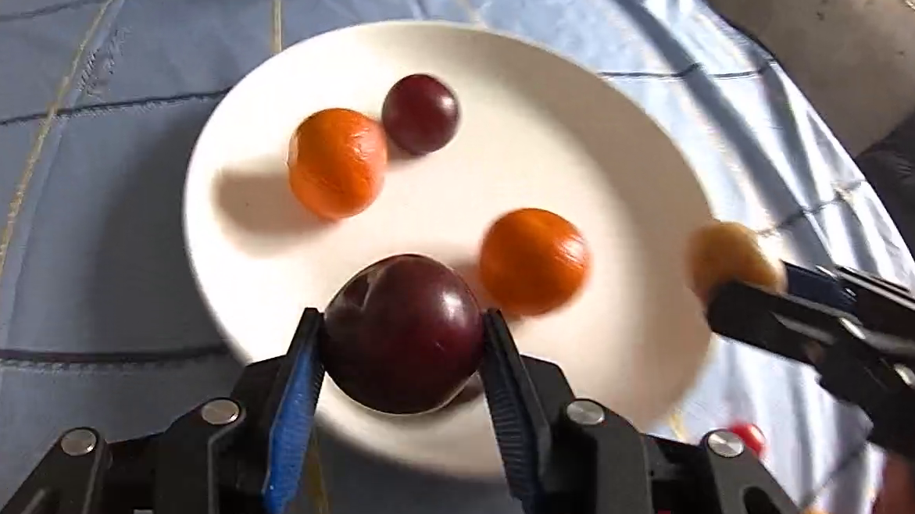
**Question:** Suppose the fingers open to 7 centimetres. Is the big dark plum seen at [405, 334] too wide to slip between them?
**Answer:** no

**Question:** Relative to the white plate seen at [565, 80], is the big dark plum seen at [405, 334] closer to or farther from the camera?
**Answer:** closer

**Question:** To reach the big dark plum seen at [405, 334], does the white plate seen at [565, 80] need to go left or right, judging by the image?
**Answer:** left

